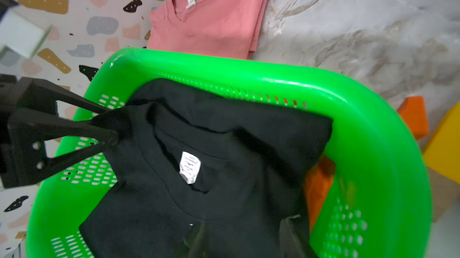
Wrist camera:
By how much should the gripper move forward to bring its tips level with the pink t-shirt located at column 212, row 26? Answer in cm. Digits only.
27.8

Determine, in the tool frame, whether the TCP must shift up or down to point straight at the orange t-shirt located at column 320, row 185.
down

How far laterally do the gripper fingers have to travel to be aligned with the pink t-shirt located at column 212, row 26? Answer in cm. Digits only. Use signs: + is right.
-5.8

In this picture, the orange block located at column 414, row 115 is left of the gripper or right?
right

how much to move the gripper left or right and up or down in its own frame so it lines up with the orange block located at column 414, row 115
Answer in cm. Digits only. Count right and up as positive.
[13.2, 3.6]

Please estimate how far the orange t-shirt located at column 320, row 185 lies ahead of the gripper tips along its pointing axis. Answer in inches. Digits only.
2.5

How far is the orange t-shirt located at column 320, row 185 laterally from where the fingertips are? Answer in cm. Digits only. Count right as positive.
7.1

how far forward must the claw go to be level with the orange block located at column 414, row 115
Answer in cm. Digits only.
6.5

